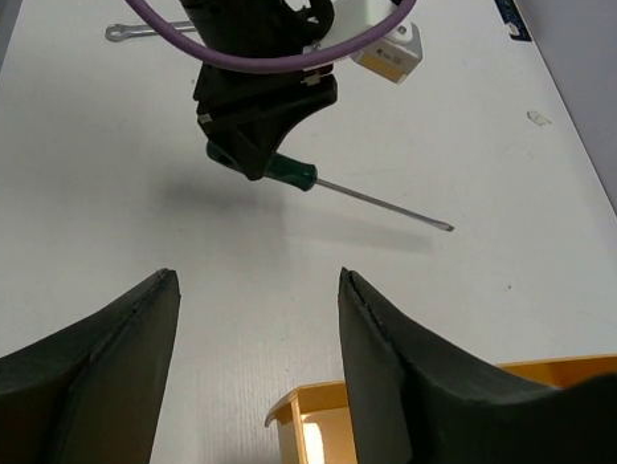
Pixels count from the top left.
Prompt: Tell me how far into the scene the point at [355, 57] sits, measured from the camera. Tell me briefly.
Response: From the lens, the point at [355, 57] is about 0.333 m away.

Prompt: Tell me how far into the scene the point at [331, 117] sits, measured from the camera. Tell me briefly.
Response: From the lens, the point at [331, 117] is about 0.603 m away.

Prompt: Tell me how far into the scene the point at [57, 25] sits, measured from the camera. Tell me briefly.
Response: From the lens, the point at [57, 25] is about 0.589 m away.

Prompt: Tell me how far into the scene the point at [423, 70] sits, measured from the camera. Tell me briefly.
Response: From the lens, the point at [423, 70] is about 0.680 m away.

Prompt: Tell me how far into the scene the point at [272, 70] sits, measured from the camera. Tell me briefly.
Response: From the lens, the point at [272, 70] is about 0.313 m away.

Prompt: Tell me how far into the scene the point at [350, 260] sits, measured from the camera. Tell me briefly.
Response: From the lens, the point at [350, 260] is about 0.509 m away.

